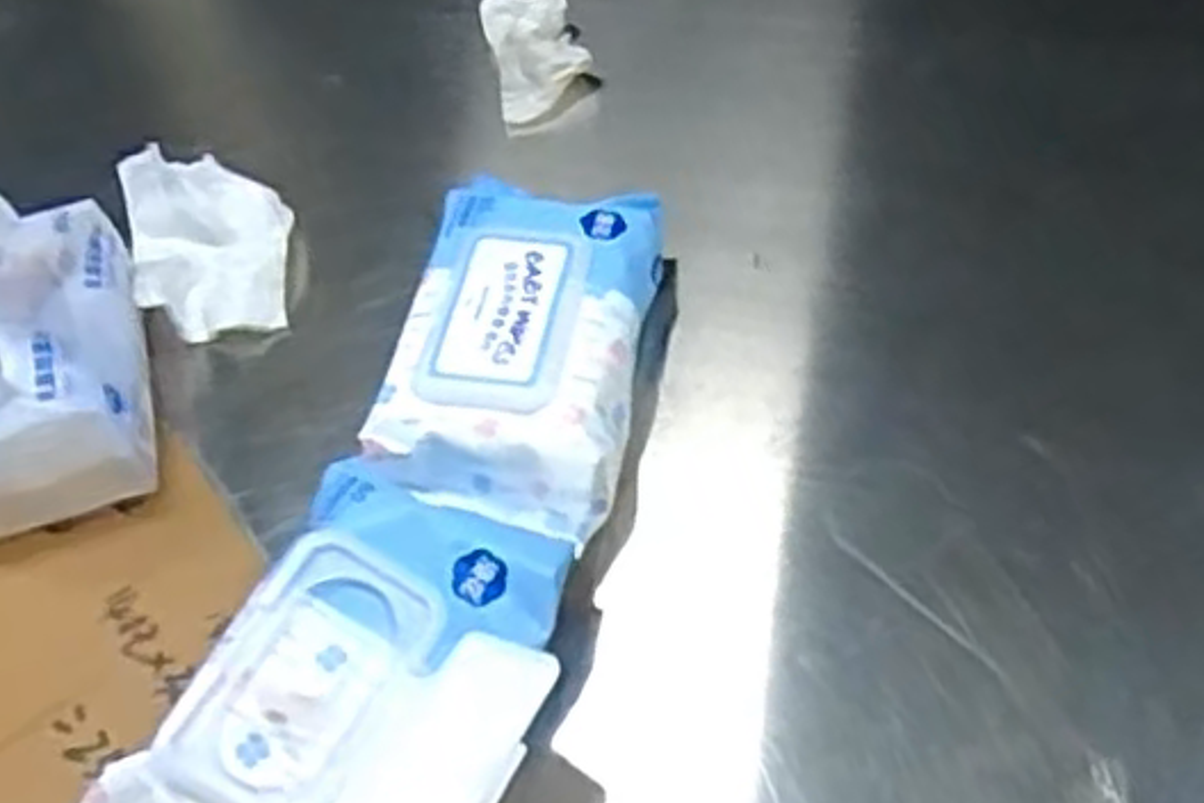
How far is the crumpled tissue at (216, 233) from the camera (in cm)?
68.3
